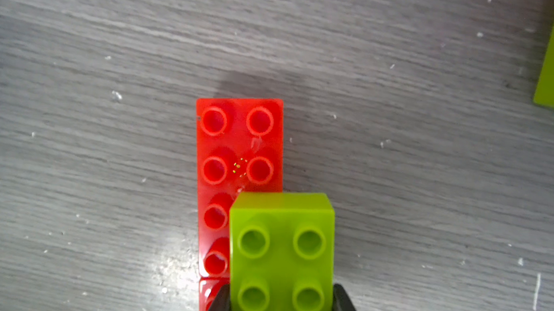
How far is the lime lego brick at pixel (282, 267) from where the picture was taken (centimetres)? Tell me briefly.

Close to 7.8 centimeters.

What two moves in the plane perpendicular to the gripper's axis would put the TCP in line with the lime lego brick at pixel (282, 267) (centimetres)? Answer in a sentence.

Move 0.1 centimeters left and 2.3 centimeters up.

